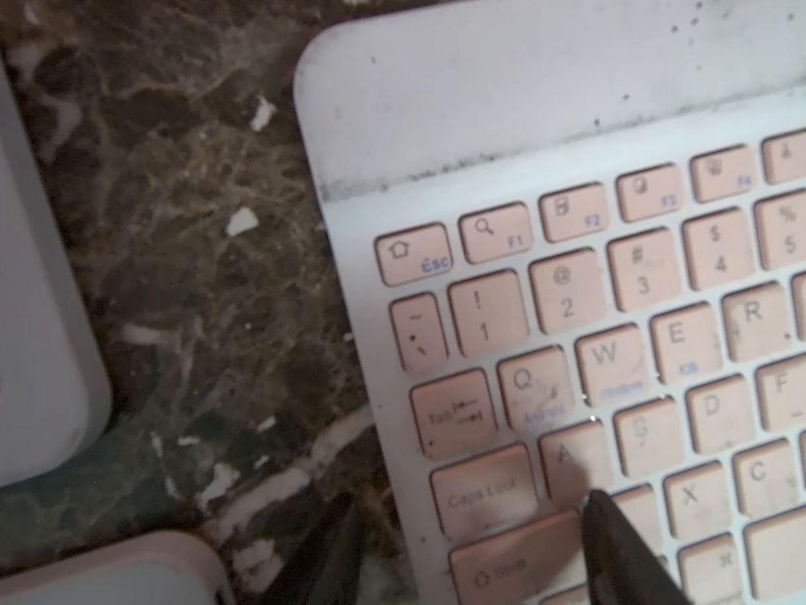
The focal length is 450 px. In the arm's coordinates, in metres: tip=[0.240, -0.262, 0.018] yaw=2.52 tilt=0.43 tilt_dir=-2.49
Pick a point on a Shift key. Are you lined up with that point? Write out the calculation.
Shift key: pixel (529, 561)
Where the gripper would land: (469, 517)
Error right in the image ≈ 0.013 m
Error up in the image ≈ -0.009 m
Image right, in the arm's axes = (cos(yaw), sin(yaw)) = (cos(2.52), sin(2.52)) = (-0.813, 0.582)
Image up, in the arm's axes = (-sin(yaw), cos(yaw)) = (-0.582, -0.813)
Move = error right × image right + error up × image up = 0.013 × (-0.813, 0.582) + (-0.009) × (-0.582, -0.813) = (-0.005, 0.015) m
New position = tip + move = (0.240, -0.262) + (-0.005, 0.015) = (0.235, -0.247) m
Distance to move = √((-0.005)² + 0.015²) = 0.016 m
Lined up (within 0.02 m)? 0.016 < 0.02, so yes
